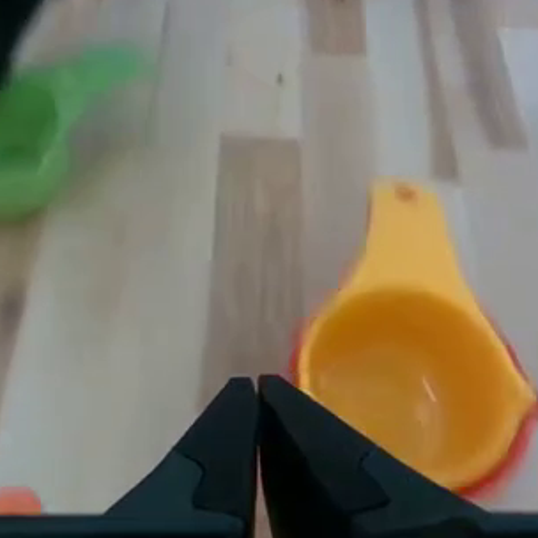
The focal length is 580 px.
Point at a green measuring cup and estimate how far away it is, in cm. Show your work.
Location: (25, 133)
Edge pixels: (16, 74), (50, 200)
Apparent size = sqrt((50 - 16)**2 + (200 - 74)**2) = 131 px
Actual size ~ 6.7 cm
Depth = focal length * actual size / apparent size = 580 * 6.7 / 131 = 29.7 cm
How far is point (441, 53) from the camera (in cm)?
36.6
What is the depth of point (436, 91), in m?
0.350
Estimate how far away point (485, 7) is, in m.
0.389
